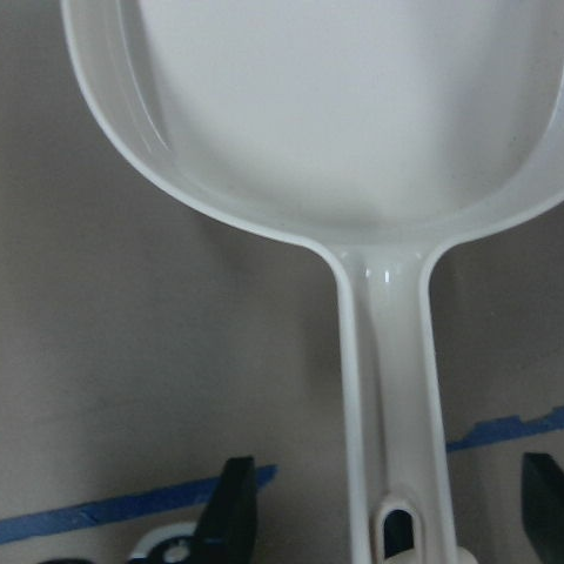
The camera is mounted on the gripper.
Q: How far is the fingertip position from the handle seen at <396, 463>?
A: Approximately 0.7 cm
